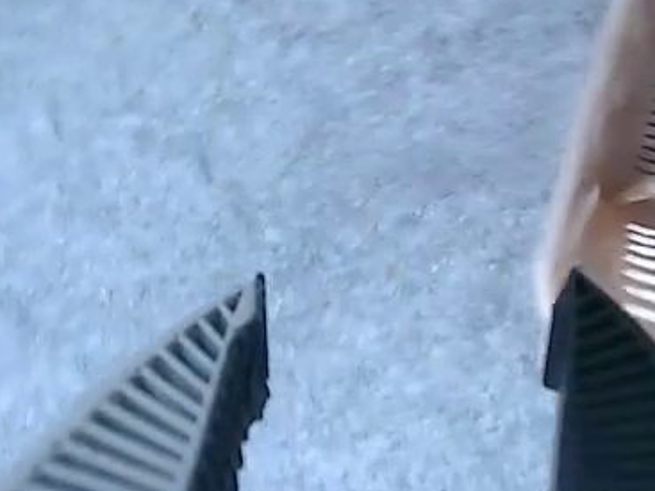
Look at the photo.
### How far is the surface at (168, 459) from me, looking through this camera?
Close to 9.1 centimetres.

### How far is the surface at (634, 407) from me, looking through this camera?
Close to 9.6 centimetres.

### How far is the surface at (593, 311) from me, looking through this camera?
Close to 11.4 centimetres.

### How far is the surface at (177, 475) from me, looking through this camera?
Close to 9.0 centimetres.

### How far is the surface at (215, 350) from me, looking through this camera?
Close to 11.0 centimetres.

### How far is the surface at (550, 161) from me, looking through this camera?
Close to 27.2 centimetres.

